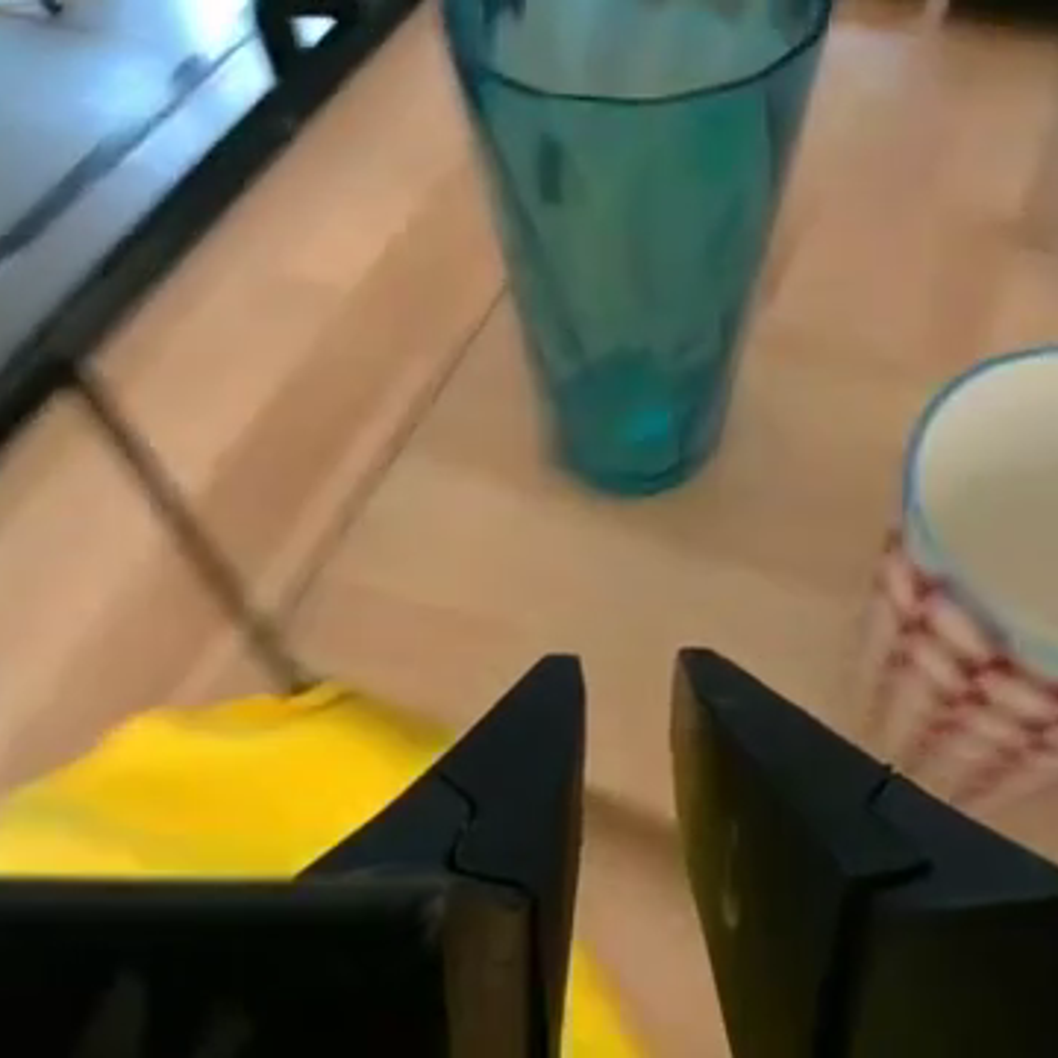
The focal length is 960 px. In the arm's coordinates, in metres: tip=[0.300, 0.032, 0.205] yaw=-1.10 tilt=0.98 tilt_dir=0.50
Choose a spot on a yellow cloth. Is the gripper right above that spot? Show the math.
Yellow cloth: pixel (218, 824)
Where the gripper would land: (605, 1025)
Error right in the picture ≈ -0.124 m
Error up in the picture ≈ 0.060 m
Picture right, in the arm's axes = (cos(yaw), sin(yaw)) = (cos(-1.10), sin(-1.10)) = (0.454, -0.891)
Picture up, in the arm's axes = (-sin(yaw), cos(yaw)) = (0.891, 0.454)
Move = error right · picture right + error up · picture up = -0.124 · (0.454, -0.891) + 0.060 · (0.891, 0.454) = (-0.003, 0.138) m
Goal = tip + move = (0.300, 0.032) + (-0.003, 0.138) = (0.297, 0.170) m
Length of the move = √((-0.003)² + 0.138²) = 0.138 m
Lined up (within 0.02 m)? 0.138 ≥ 0.02, so no
